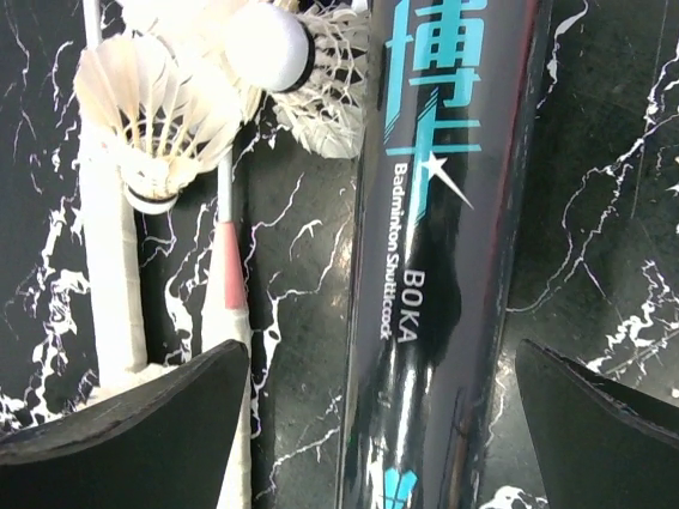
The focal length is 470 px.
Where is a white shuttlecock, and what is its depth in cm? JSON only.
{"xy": [165, 119], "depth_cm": 20.5}
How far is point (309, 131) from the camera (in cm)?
21.0
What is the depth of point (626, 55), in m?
0.189
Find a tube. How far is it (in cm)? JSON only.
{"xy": [456, 65], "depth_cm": 14.7}
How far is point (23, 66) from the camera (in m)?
0.271
